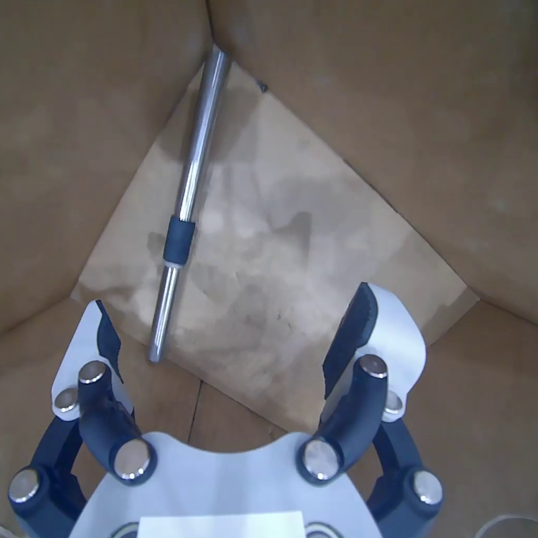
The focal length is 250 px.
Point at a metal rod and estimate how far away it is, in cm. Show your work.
Pixel: (183, 209)
Endpoints: (152, 361), (221, 50)
Span in the image = √((221 - 152)² + (361 - 50)²) = 319 px
True span ≈ 24.9 cm
Depth = focal length × true span / span in the image = 250 × 24.9 / 319 = 19.5 cm
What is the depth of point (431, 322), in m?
0.229
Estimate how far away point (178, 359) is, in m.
0.247
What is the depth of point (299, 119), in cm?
17.8
